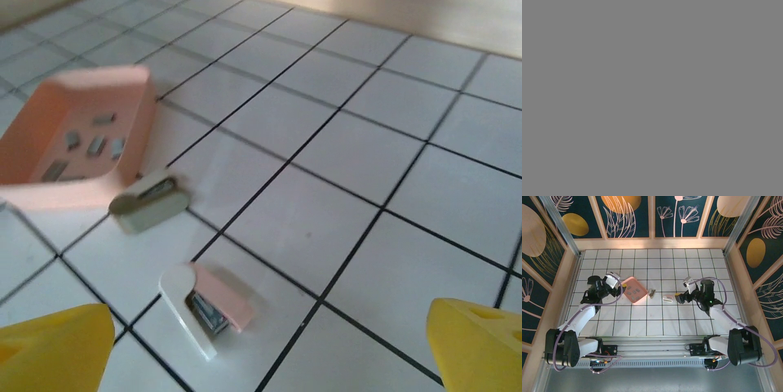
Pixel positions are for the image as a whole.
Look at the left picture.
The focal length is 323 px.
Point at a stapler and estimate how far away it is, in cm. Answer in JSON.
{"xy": [151, 202], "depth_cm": 27.1}
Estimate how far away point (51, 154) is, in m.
0.355
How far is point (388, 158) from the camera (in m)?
0.313
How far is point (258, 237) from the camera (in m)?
0.271
